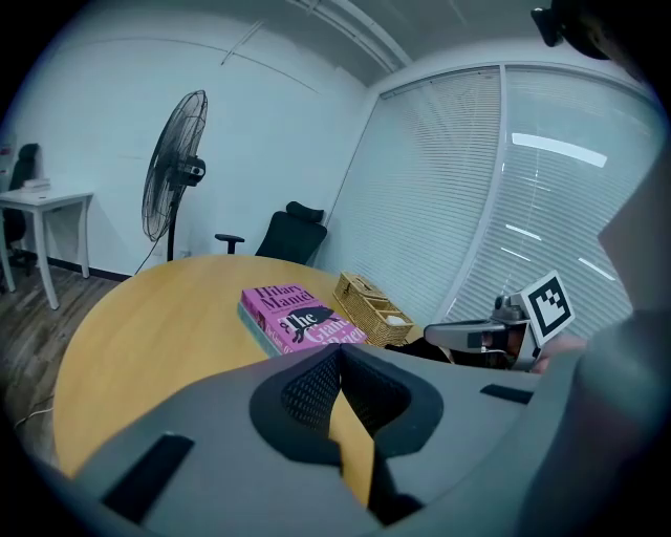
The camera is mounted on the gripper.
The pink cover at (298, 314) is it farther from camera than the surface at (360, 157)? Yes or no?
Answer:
no
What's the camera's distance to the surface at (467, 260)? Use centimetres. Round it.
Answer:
around 52 centimetres
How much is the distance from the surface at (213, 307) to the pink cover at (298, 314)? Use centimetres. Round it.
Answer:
around 20 centimetres
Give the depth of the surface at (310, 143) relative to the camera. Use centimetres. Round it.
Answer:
around 115 centimetres
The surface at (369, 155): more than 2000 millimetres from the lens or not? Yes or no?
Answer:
no
